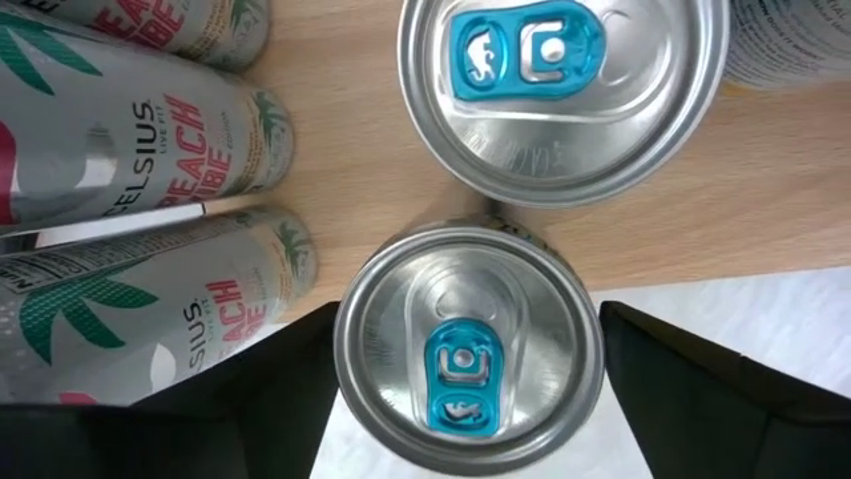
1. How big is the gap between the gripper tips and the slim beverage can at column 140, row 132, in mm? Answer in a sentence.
The separation between the fingertips and the slim beverage can at column 140, row 132 measures 102 millimetres.
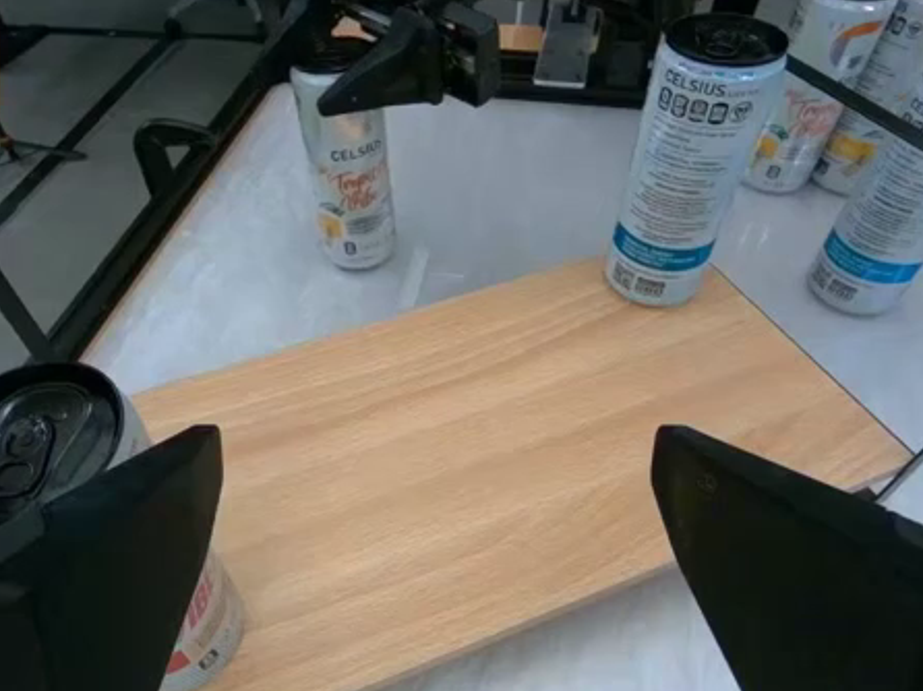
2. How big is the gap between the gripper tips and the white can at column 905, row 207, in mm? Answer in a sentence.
The separation between the fingertips and the white can at column 905, row 207 measures 434 millimetres.
